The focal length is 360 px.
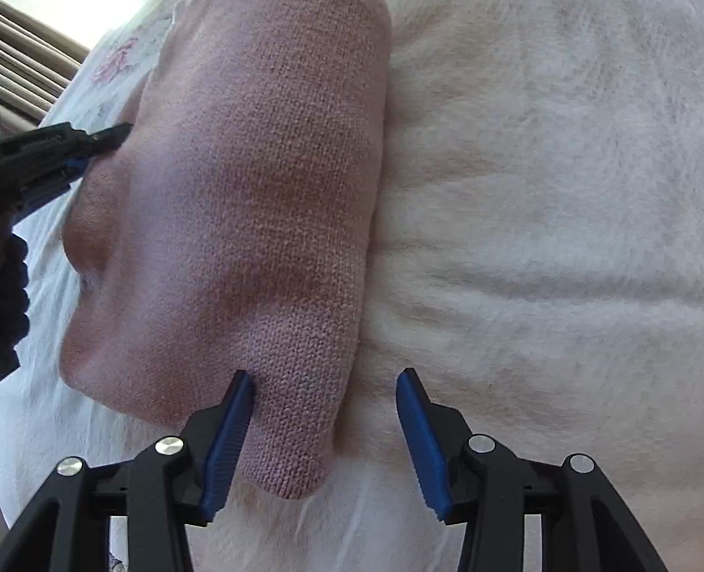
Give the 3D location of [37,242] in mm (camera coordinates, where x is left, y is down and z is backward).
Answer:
(356, -51, -282)

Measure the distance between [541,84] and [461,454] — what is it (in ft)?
0.550

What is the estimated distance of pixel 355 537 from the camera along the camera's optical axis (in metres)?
0.130

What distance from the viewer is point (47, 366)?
241mm

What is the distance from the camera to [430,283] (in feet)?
0.476

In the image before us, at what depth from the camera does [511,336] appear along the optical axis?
0.129m

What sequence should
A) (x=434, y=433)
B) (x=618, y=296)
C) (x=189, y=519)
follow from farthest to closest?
(x=618, y=296) > (x=434, y=433) > (x=189, y=519)

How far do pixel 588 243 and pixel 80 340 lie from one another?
284 millimetres

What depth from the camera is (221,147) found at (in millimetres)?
125

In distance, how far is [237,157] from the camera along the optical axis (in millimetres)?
124

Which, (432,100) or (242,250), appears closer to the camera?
(242,250)

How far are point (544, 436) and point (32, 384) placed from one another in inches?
16.77

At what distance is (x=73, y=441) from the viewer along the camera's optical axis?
0.705 ft

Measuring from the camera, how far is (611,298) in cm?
11.6

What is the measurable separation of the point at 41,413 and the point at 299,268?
0.336 m

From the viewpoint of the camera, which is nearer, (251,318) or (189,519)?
(189,519)

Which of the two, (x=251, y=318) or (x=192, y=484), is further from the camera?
(x=251, y=318)

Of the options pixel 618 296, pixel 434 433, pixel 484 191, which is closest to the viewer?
pixel 434 433

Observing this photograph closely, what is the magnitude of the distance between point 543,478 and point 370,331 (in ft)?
0.310

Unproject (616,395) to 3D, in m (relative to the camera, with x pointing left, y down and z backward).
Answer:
(-0.106, 0.043, -0.107)

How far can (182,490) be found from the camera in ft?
0.207

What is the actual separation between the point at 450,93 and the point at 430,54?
33 millimetres

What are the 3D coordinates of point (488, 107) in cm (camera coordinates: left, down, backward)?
(-6.8, -8.7, -14.9)
